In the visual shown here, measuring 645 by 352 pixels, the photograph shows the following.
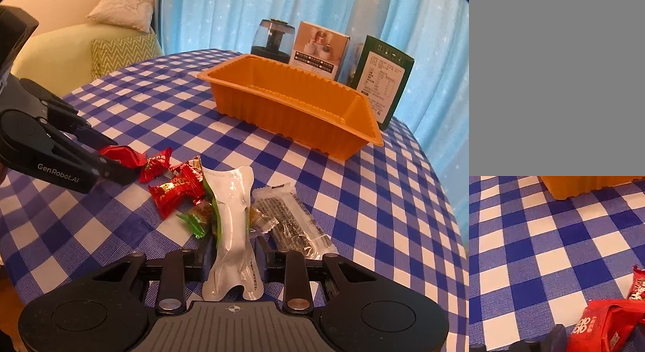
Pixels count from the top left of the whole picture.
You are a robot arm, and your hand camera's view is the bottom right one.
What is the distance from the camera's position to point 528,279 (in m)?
0.22

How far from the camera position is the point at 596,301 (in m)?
0.16

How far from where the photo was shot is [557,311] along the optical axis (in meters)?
0.19

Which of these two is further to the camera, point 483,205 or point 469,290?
point 483,205

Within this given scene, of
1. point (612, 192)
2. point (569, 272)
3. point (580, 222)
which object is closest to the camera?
point (569, 272)

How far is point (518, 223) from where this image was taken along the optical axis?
276 mm

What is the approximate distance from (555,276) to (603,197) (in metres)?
0.12

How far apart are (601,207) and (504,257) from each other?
0.12m

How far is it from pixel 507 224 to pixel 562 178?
0.262ft

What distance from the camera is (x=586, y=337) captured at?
5.45 inches

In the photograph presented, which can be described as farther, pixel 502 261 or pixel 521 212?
pixel 521 212

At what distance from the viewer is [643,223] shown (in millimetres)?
242

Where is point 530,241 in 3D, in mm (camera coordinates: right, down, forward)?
(-27, -22, 251)

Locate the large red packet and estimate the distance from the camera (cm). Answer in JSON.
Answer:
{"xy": [601, 345], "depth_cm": 13.1}

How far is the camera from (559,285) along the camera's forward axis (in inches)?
8.18

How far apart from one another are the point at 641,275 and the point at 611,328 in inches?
2.09

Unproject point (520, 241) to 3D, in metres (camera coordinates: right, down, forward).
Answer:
(-0.037, -0.023, 0.254)

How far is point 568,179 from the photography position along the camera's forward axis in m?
0.26
